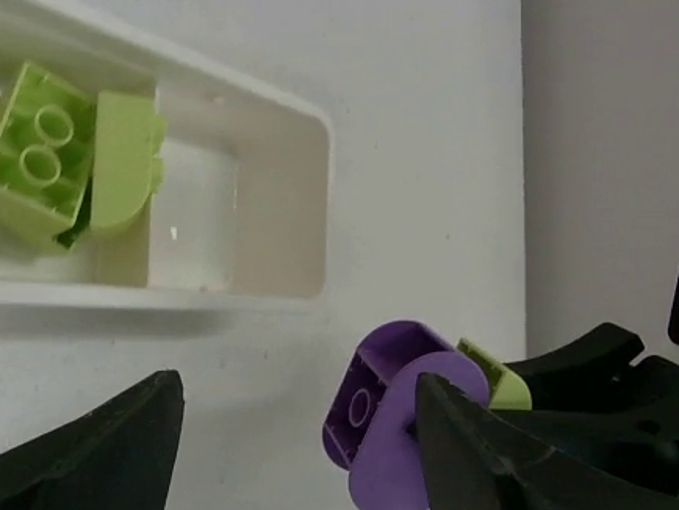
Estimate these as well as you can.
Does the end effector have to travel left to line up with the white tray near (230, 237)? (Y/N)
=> Y
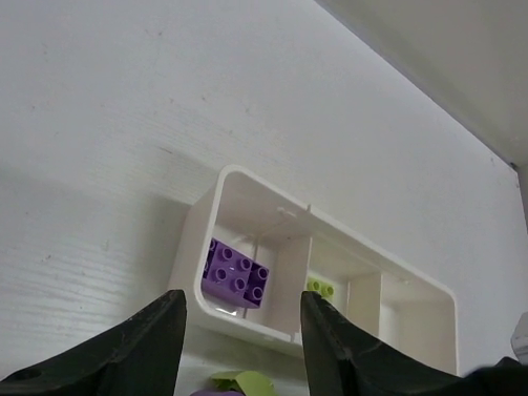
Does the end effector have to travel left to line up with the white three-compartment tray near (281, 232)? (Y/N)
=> N
